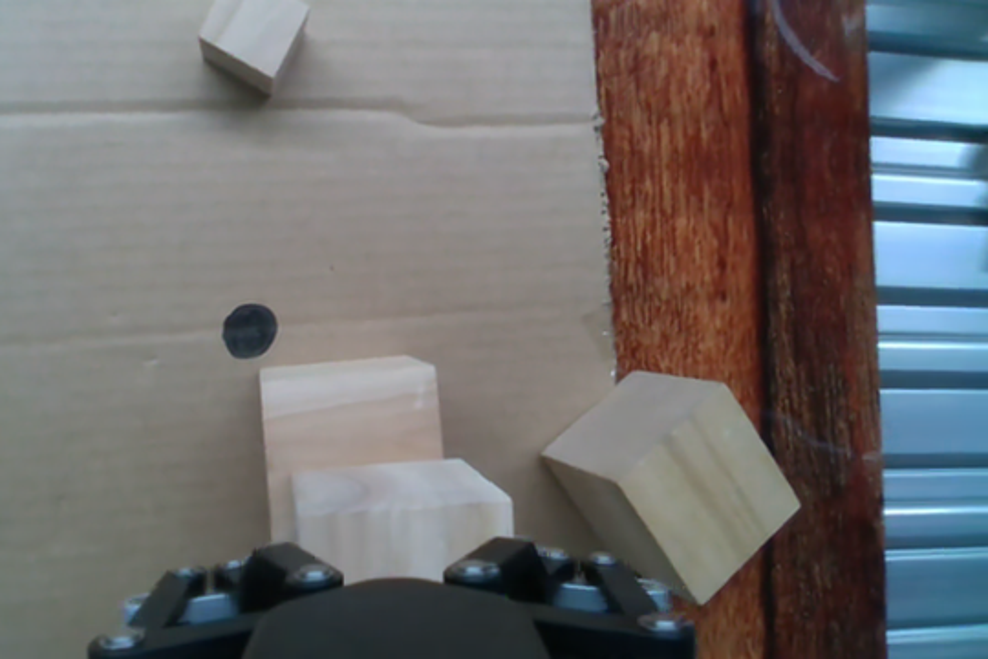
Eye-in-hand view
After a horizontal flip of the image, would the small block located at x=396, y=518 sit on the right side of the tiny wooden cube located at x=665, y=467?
Yes.
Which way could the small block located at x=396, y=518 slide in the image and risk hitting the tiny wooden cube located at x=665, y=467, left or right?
Right.
